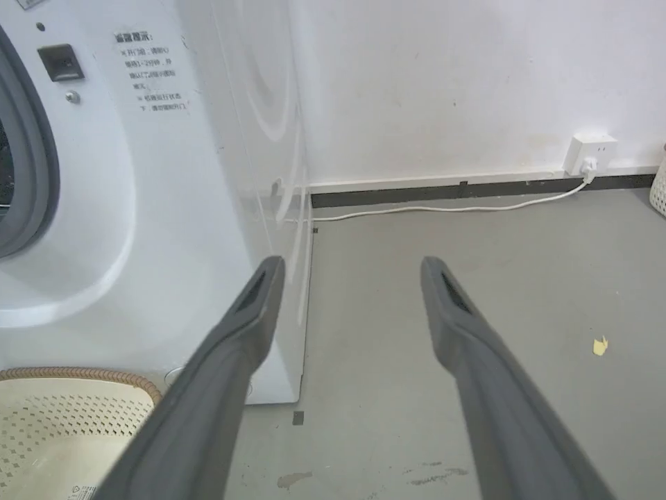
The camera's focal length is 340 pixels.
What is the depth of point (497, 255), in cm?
73.1
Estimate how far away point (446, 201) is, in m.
0.879
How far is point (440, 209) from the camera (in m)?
0.866
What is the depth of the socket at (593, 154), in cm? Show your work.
Actual size ≈ 11.5 cm
Endpoints: (567, 154), (615, 154)
Size in the image = 615 - 567 = 48 px
Depth = focal length × actual size / size in the image = 340 × 11.5 / 48 = 81.5 cm
